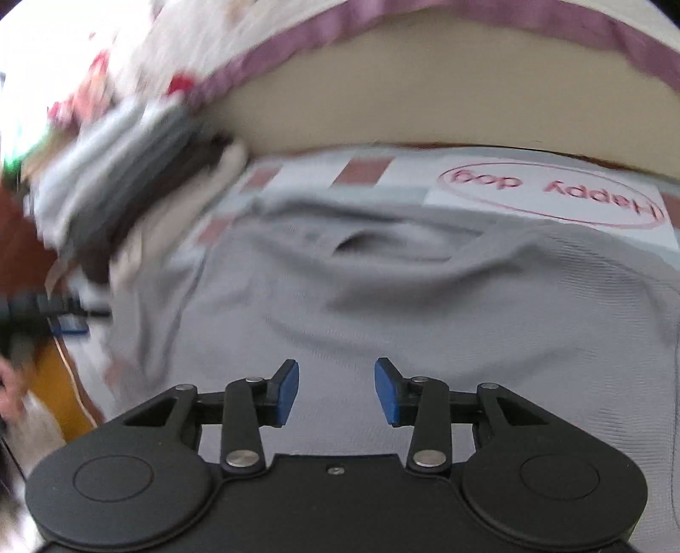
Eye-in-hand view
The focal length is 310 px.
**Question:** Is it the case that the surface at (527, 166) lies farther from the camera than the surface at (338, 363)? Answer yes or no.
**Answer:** yes

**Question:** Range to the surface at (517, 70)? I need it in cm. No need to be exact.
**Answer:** 24 centimetres

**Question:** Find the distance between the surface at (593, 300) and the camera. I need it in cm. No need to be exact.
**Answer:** 18 centimetres

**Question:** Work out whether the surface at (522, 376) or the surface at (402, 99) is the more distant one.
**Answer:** the surface at (402, 99)

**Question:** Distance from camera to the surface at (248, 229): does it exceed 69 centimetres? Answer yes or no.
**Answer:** no

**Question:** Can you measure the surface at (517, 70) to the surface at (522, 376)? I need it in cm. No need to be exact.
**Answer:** 32 centimetres

